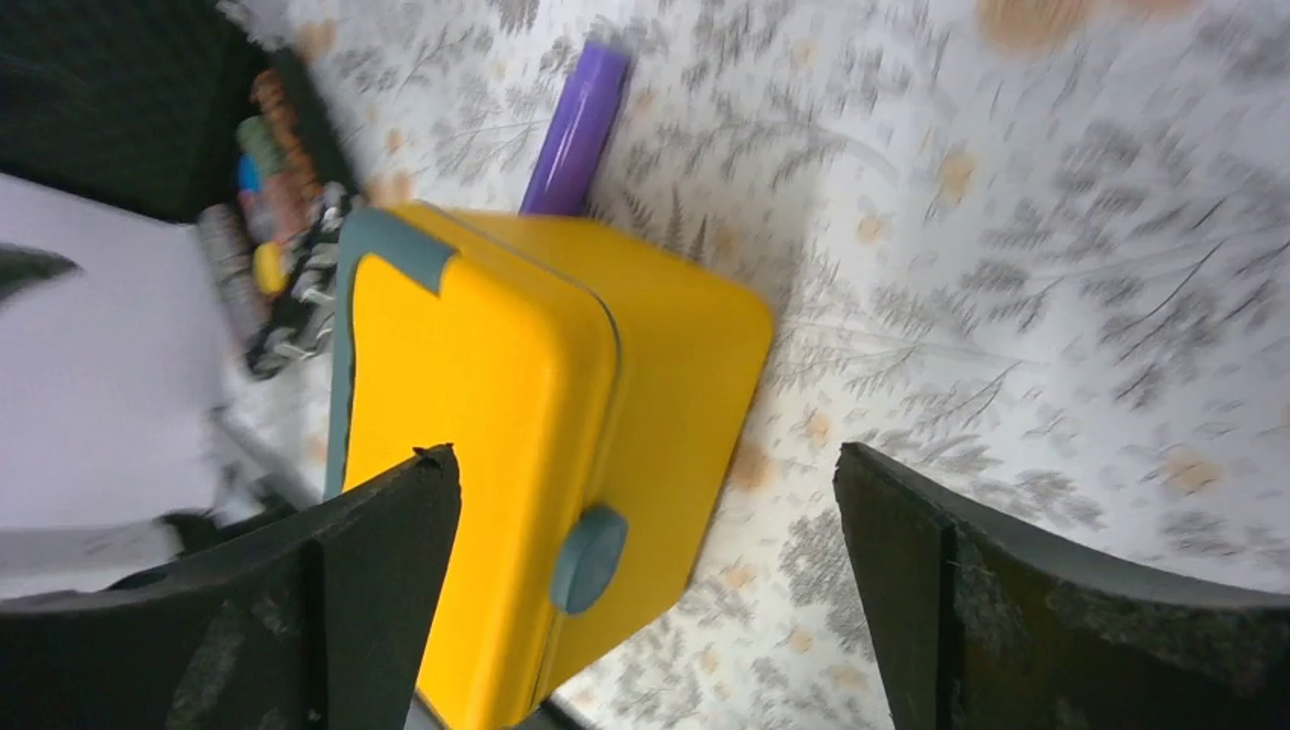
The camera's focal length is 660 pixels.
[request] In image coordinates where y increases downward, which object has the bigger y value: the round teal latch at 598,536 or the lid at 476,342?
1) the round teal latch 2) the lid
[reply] 1)
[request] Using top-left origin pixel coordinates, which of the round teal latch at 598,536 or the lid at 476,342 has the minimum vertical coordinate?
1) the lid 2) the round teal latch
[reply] 1)
